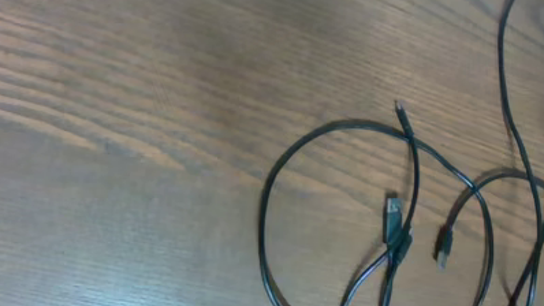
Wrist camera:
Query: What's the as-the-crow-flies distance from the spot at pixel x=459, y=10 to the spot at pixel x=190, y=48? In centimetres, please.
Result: 25.8
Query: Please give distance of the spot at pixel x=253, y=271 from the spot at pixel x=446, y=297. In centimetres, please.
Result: 17.6
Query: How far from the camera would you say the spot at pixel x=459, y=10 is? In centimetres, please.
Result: 42.1
